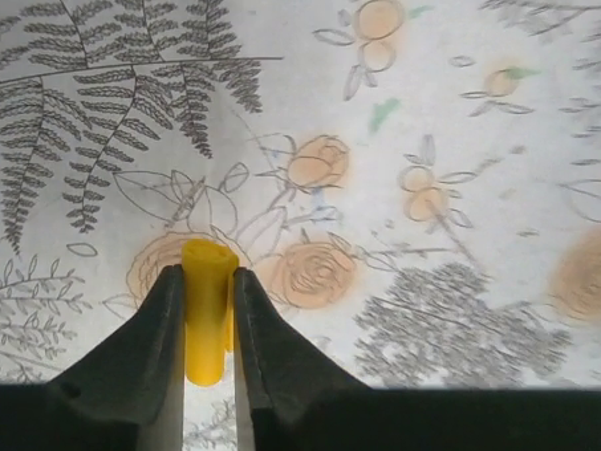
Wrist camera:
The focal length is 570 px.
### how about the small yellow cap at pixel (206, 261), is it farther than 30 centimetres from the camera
Nope.

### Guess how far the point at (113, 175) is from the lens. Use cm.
16.2 centimetres.

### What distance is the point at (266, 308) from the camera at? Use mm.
112 millimetres.

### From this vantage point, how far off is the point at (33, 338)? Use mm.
183 millimetres.

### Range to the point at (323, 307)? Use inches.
7.9 inches.

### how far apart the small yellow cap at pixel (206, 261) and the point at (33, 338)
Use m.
0.085 metres.

